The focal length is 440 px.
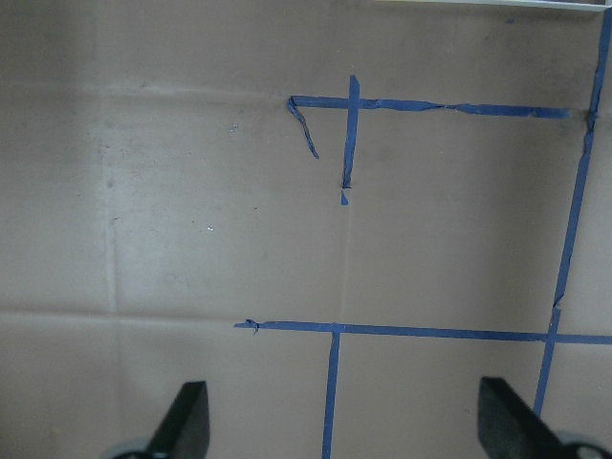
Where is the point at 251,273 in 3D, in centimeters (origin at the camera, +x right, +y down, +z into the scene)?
(-6.1, 4.7, 47.8)

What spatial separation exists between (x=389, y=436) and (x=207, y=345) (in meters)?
0.24

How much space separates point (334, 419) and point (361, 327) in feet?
0.39

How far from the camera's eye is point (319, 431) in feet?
1.71

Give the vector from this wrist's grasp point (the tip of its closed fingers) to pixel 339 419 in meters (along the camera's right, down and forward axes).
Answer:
(0.025, 0.163, 0.356)

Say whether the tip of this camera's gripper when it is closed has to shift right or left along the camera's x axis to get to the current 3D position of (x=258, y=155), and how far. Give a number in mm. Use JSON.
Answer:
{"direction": "left", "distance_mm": 62}

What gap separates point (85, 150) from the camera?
0.45 m

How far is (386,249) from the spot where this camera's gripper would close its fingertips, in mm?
321

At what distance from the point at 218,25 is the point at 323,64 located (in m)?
0.11

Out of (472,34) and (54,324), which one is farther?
(54,324)

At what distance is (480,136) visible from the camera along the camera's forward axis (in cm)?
44.5

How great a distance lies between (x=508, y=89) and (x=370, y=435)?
1.334 feet

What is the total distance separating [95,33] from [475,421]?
1.900 feet

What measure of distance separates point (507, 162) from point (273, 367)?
13.10 inches

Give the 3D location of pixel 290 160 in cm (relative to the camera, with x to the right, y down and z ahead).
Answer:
(-1.8, -7.0, 45.1)

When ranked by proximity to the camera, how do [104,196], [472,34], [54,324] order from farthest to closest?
[54,324], [104,196], [472,34]

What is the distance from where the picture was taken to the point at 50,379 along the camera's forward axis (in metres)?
0.51

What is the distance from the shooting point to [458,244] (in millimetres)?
469

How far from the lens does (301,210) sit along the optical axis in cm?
46.2

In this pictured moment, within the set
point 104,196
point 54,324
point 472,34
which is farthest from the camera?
point 54,324

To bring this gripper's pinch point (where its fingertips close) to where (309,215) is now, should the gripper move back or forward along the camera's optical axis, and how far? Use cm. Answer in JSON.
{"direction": "forward", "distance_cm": 30.3}

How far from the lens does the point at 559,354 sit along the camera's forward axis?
49.7 centimetres

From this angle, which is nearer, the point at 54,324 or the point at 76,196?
the point at 76,196

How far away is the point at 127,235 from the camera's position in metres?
0.47

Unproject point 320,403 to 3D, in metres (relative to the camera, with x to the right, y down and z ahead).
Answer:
(0.015, 0.200, 0.512)

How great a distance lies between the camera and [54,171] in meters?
0.46
